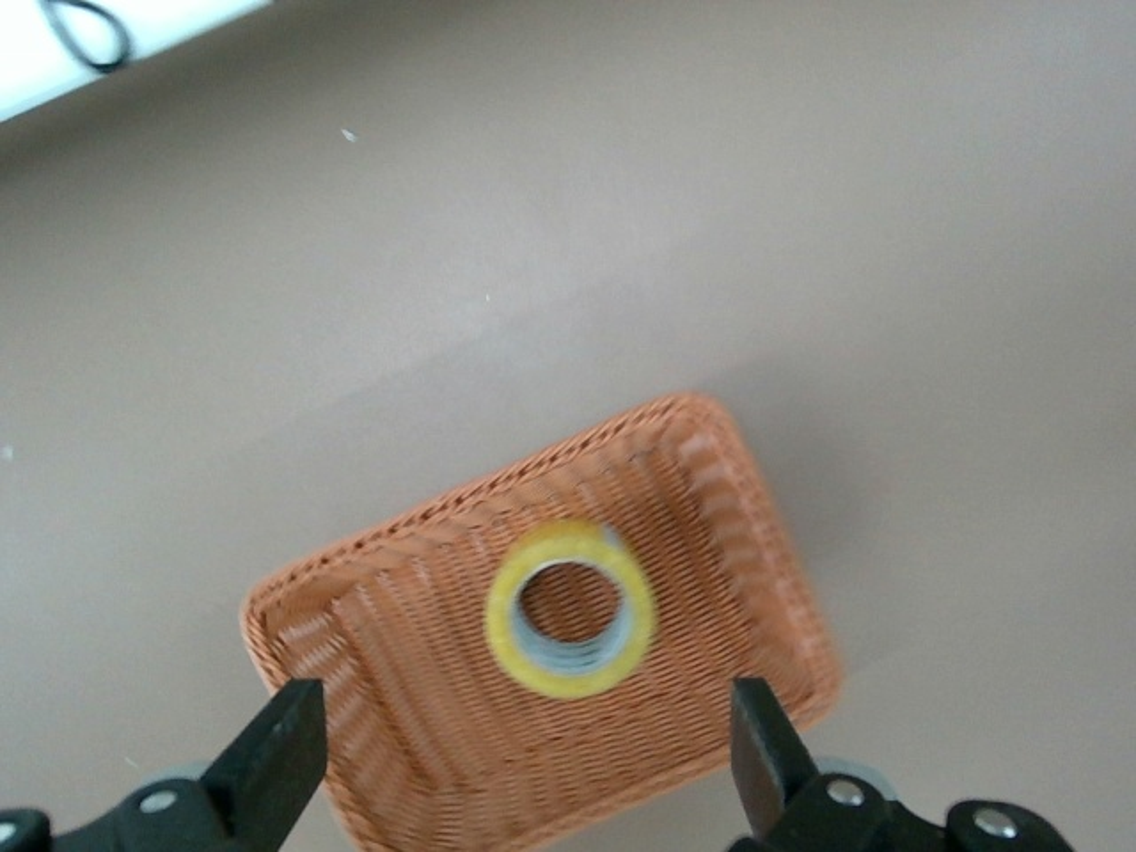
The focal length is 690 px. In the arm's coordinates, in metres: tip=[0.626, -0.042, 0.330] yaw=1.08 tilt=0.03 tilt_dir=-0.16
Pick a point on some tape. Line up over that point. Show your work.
Tape: at (558, 670)
Where the gripper would land: (553, 474)
Error right in the image ≈ 0.001 m
Error up in the image ≈ -0.131 m
Image right, in the arm's axes = (cos(yaw), sin(yaw)) = (cos(1.08), sin(1.08)) = (0.471, 0.882)
Image up, in the arm's axes = (-sin(yaw), cos(yaw)) = (-0.882, 0.471)
Move = error right × image right + error up × image up = 0.001 × (0.471, 0.882) + (-0.131) × (-0.882, 0.471) = (0.116, -0.061) m
Goal = tip + move = (0.626, -0.042) + (0.116, -0.061) = (0.742, -0.103) m
Distance to move = √(0.116² + (-0.061)²) = 0.131 m
Already lined up (within 0.02 m)? 0.131 ≥ 0.02, so no
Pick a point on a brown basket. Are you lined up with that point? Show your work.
Brown basket: at (451, 758)
Where the gripper would land: (553, 474)
Error right in the image ≈ -0.081 m
Error up in the image ≈ -0.220 m
Image right, in the arm's axes = (cos(yaw), sin(yaw)) = (cos(1.08), sin(1.08)) = (0.471, 0.882)
Image up, in the arm's axes = (-sin(yaw), cos(yaw)) = (-0.882, 0.471)
Move = error right × image right + error up × image up = -0.081 × (0.471, 0.882) + (-0.220) × (-0.882, 0.471) = (0.156, -0.175) m
Goal = tip + move = (0.626, -0.042) + (0.156, -0.175) = (0.782, -0.217) m
Distance to move = √(0.156² + (-0.175)²) = 0.234 m
Lined up (within 0.02 m)? 0.234 ≥ 0.02, so no
